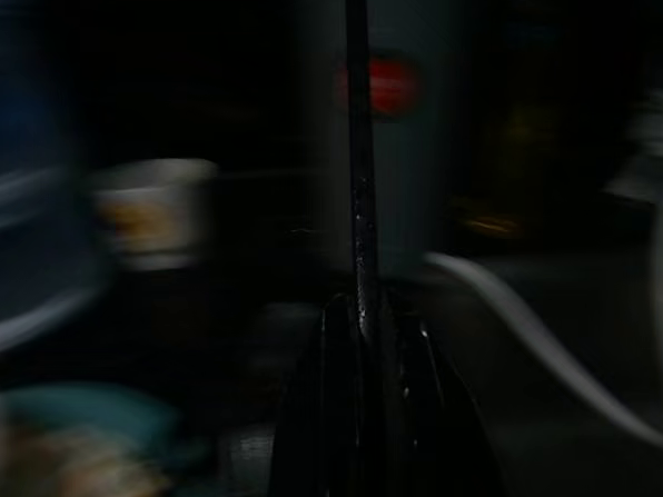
The depth of point (89,466) is 20.4 cm.
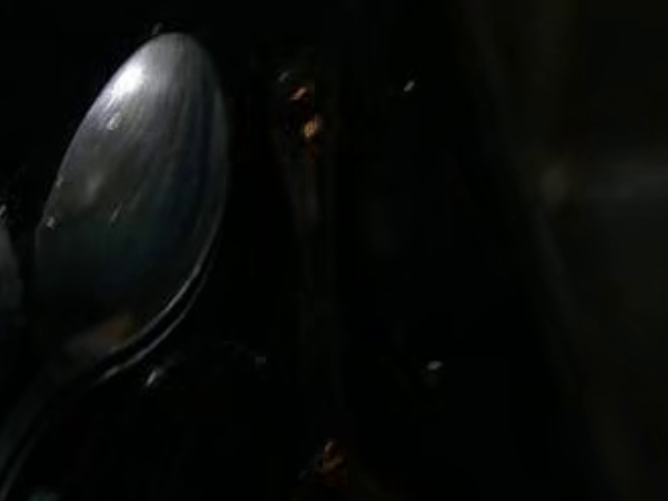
The depth of the spoon near (132,191) is 15.4 cm.
